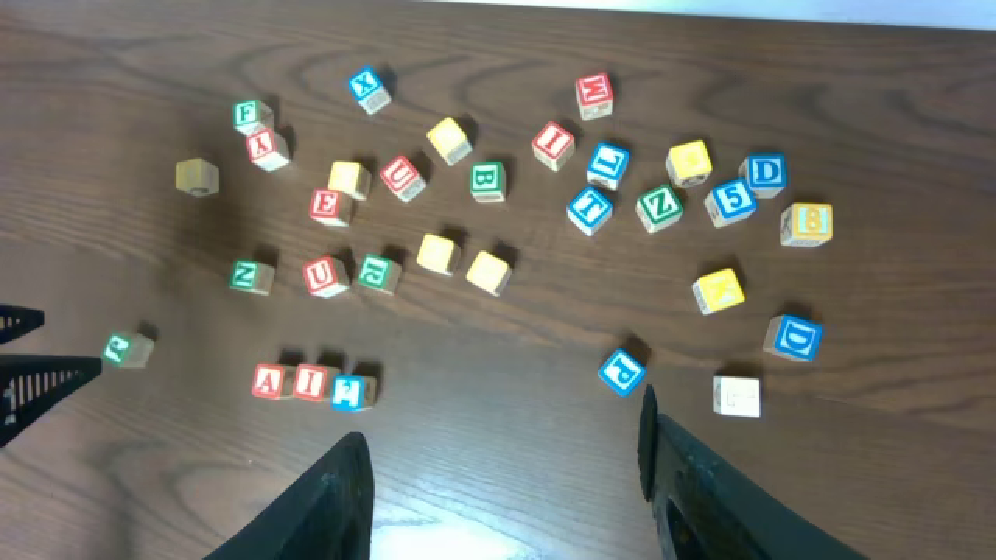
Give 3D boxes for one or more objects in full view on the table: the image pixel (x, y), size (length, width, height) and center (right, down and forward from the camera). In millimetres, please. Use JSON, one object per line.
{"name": "blue letter cube", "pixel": [788, 336], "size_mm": [36, 34, 31], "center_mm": [245, 51, 427]}
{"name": "yellow cube", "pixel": [802, 224], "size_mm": [34, 33, 32], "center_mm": [265, -45, 439]}
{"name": "yellow cube", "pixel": [716, 291], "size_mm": [34, 31, 32], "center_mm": [189, 12, 443]}
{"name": "blue letter cube", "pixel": [766, 175], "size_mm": [38, 32, 32], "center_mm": [233, -88, 452]}
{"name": "yellow cube", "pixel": [690, 164], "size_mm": [35, 34, 32], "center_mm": [173, -102, 465]}
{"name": "green letter cube", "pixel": [487, 181], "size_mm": [30, 30, 32], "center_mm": [-7, -92, 495]}
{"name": "green letter cube", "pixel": [377, 273], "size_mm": [33, 32, 32], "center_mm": [-114, -5, 499]}
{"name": "yellow cube", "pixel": [448, 139], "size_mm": [34, 32, 33], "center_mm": [-46, -137, 509]}
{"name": "yellow cube", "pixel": [352, 179], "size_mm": [37, 32, 32], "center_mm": [-150, -99, 521]}
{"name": "green letter cube", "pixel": [246, 276], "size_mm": [31, 30, 31], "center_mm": [-253, -1, 524]}
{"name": "blue letter cube", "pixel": [368, 89], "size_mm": [33, 32, 32], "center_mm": [-135, -199, 536]}
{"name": "green letter cube", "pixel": [251, 117], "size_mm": [35, 34, 32], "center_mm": [-267, -174, 555]}
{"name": "yellow cube", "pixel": [199, 178], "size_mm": [36, 30, 34], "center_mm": [-332, -109, 554]}

